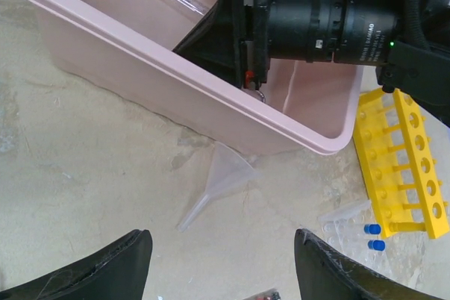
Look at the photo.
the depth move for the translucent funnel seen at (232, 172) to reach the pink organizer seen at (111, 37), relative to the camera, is closer
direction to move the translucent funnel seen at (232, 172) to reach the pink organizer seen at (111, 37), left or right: left
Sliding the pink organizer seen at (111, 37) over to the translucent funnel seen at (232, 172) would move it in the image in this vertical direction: down.
